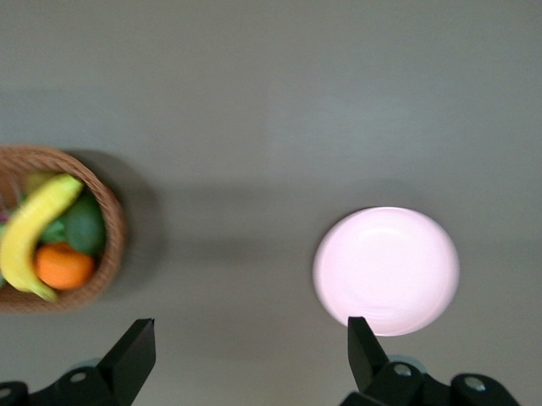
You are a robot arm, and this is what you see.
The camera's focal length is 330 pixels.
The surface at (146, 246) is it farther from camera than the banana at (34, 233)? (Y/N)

Y

